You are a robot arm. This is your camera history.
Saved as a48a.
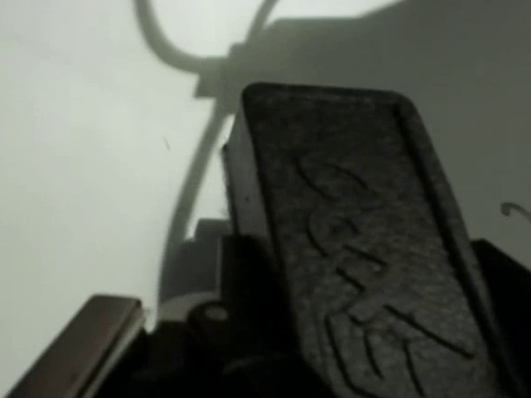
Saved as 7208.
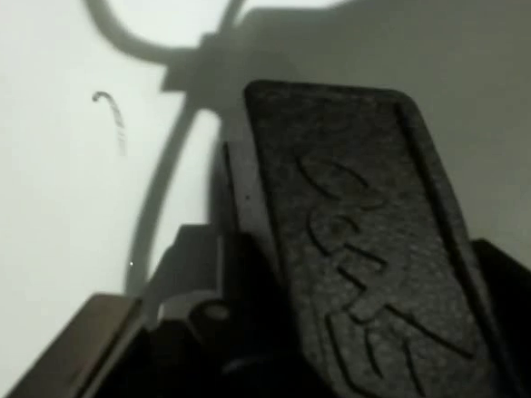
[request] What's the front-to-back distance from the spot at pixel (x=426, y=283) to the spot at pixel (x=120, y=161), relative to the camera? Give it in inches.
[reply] 2.7
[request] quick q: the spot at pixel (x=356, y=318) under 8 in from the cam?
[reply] Yes.
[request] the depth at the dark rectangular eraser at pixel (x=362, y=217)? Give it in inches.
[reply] 5.8
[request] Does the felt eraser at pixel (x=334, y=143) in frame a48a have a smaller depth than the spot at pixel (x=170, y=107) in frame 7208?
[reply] Yes.
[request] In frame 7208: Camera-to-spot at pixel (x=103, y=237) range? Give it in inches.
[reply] 7.4
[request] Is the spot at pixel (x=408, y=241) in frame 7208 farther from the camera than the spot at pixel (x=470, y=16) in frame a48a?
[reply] No.
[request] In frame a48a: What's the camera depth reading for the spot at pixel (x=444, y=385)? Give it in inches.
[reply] 4.9
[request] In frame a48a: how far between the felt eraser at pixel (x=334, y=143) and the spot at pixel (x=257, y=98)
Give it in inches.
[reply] 0.9
